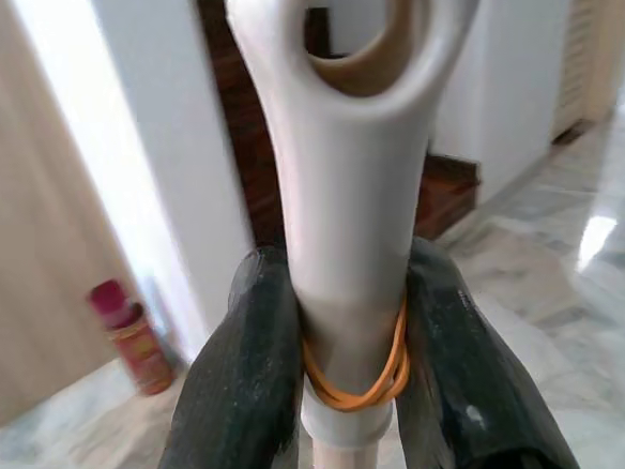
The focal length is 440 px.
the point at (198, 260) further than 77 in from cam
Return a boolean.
False
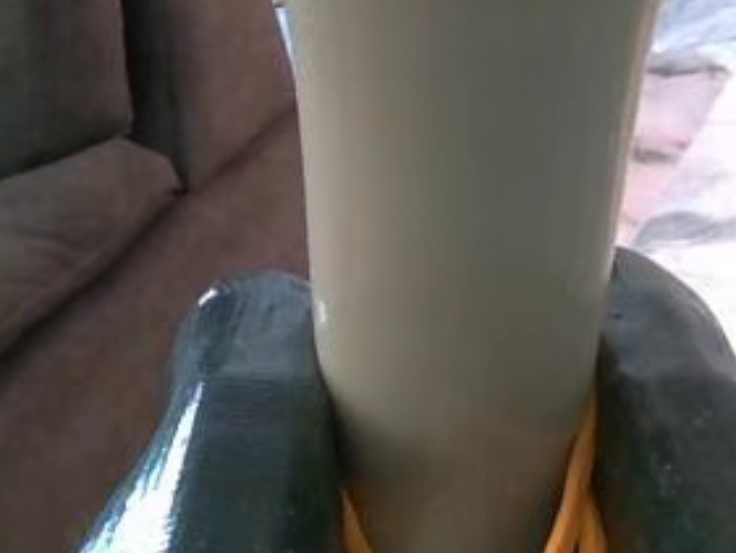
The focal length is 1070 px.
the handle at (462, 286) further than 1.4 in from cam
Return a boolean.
True
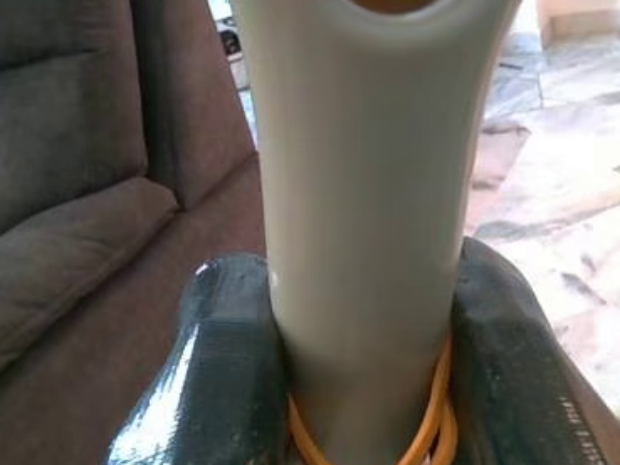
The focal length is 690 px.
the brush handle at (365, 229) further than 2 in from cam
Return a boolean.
True
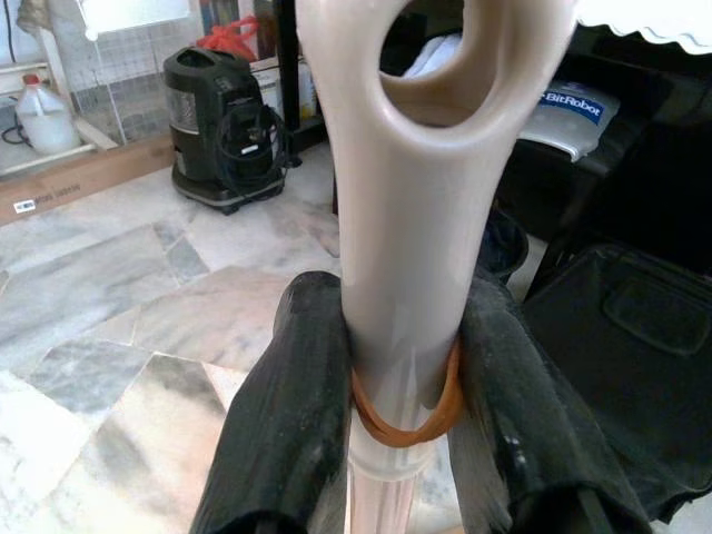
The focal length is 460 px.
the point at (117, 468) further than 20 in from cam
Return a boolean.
True
